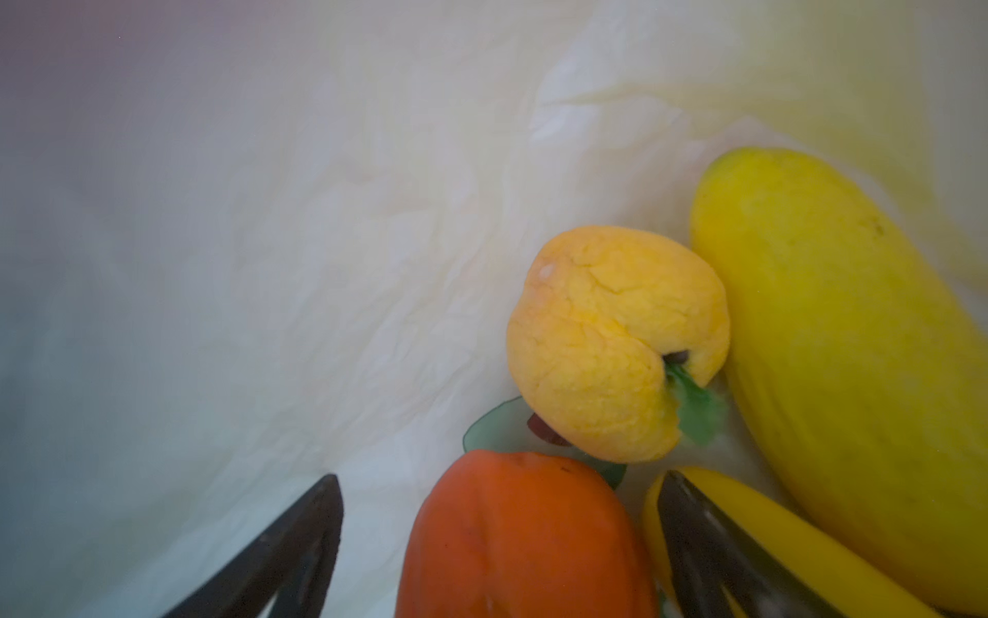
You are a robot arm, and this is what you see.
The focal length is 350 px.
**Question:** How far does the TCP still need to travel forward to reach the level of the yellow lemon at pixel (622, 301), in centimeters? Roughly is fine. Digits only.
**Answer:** 2

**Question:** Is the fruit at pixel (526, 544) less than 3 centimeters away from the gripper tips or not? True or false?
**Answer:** True.

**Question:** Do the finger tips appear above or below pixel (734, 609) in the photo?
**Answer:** Above.

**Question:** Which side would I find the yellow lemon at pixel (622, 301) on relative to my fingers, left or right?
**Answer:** right

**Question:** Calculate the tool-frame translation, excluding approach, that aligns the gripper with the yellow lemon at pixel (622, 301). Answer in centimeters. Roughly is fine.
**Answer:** 4 to the right and 4 up

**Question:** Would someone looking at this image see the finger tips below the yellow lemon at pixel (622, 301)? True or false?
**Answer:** True.

